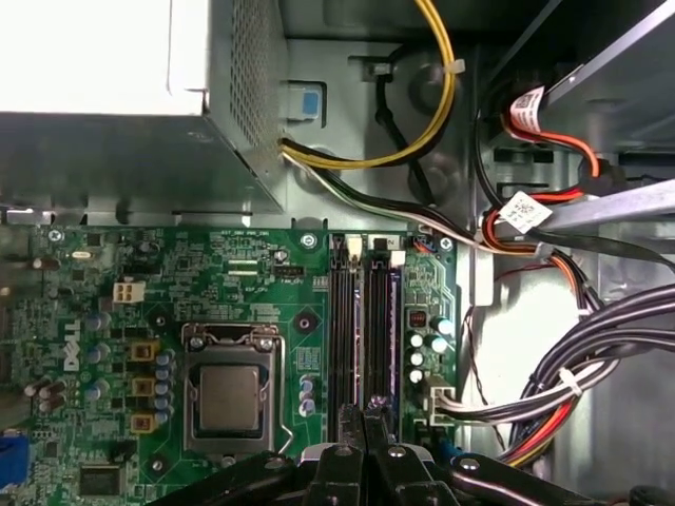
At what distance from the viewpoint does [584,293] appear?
0.19m

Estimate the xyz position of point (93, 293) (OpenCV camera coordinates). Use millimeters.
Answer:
(-128, 18, 218)

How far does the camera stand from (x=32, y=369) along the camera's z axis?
216 mm

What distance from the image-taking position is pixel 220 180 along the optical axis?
142 millimetres

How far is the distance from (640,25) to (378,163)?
0.10 meters

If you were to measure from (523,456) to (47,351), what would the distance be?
0.23 m

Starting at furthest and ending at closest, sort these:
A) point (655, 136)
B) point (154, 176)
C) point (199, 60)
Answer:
point (655, 136) > point (154, 176) > point (199, 60)

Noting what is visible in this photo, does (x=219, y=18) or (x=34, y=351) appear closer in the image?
(x=219, y=18)

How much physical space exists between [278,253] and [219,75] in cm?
13.6

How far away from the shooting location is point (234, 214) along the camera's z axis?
22.4 cm

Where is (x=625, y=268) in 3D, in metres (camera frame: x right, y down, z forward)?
(0.125, 0.004, 0.179)

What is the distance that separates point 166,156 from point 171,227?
0.12 metres

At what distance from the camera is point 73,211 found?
0.22 meters

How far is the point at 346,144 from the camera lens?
0.23 m

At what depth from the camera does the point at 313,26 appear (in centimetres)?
22.5

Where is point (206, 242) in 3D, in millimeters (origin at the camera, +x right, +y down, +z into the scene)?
(-68, -8, 220)

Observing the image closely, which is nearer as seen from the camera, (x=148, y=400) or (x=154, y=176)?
(x=154, y=176)

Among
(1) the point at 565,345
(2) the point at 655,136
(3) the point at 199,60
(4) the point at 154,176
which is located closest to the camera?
(3) the point at 199,60

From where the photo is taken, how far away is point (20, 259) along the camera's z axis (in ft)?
0.70

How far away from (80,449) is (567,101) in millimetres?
281

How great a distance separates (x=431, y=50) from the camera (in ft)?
0.77

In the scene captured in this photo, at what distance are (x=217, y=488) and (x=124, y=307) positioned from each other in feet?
0.52

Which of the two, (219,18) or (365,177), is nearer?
(219,18)
